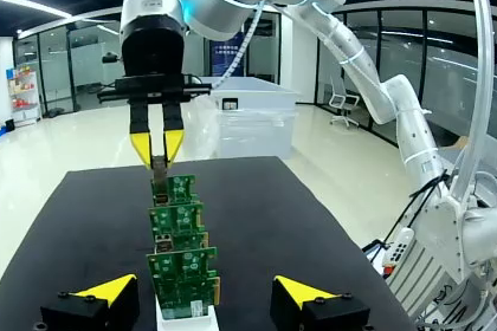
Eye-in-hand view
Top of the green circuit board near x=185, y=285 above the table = 6 inches.
